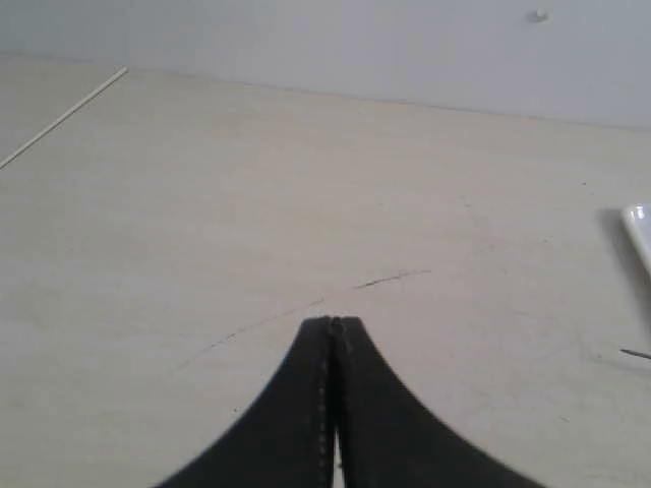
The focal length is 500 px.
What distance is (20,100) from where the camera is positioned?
0.58 metres

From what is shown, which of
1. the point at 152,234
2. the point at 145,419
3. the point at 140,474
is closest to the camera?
the point at 140,474

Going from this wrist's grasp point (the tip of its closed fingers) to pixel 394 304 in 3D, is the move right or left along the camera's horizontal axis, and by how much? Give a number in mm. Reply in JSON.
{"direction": "right", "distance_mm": 49}

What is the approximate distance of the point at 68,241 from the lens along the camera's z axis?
390 millimetres

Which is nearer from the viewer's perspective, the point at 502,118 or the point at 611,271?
the point at 611,271

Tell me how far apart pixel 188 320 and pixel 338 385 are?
260mm

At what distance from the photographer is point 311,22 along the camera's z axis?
61.5 centimetres

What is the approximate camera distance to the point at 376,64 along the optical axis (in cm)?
63.7

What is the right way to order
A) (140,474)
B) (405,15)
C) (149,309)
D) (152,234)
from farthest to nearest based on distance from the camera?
(405,15) → (152,234) → (149,309) → (140,474)

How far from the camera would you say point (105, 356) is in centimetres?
30.8

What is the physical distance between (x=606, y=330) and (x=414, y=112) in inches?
14.55

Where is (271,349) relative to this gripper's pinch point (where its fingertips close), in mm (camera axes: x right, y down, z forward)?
(-36, 50, 202)

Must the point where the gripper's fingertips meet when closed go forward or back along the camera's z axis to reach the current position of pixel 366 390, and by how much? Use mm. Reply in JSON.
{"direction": "back", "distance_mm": 37}

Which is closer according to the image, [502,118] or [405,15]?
[405,15]

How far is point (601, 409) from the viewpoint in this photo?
0.30 metres

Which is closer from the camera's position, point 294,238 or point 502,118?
point 294,238

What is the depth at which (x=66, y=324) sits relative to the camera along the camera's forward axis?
0.33m

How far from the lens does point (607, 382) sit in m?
0.32

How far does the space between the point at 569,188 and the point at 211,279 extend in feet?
1.22

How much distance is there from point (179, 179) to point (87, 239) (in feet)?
0.35

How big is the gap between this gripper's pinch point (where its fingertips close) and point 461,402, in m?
0.21

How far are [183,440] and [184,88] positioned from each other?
0.49 metres

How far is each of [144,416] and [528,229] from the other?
346mm

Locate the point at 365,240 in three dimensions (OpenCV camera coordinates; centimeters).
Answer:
(3.5, 1.6, 42.0)

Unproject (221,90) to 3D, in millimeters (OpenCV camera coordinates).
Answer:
(-133, -169, 650)

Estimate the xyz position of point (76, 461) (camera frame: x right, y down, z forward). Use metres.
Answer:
(-0.125, 0.121, 0.256)

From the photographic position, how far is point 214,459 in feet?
0.21
